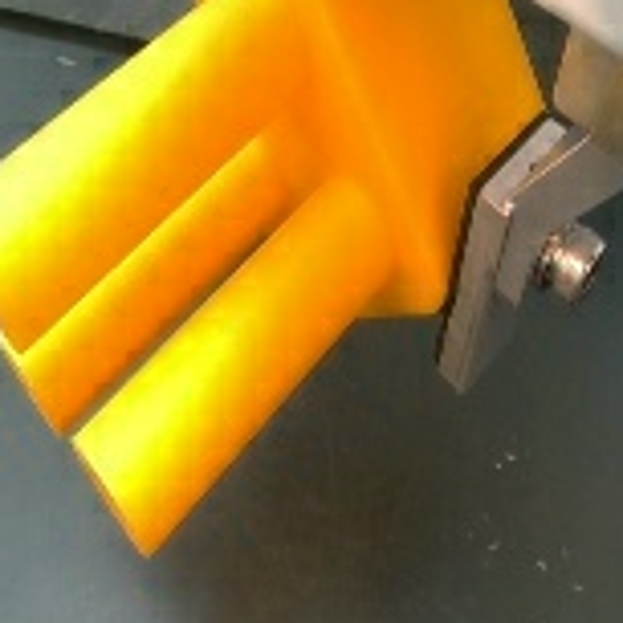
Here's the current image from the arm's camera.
From where the camera stands, is the spot at x=287, y=335 or the spot at x=584, y=572 closer?
spot at x=287, y=335
Tell me the distance from the viewpoint to the spot at x=331, y=278. Answer in centimetres. Just the number.
11.3
What depth does the camera see the spot at x=95, y=238 at (centimetres)? Just the number.
9.5
Are the camera and the spot at x=527, y=132 separated by more than 20 cm? True or false?
False
how far away is the spot at x=397, y=83 from the camera in this shot
Answer in centimetres. Just the number.
11.3
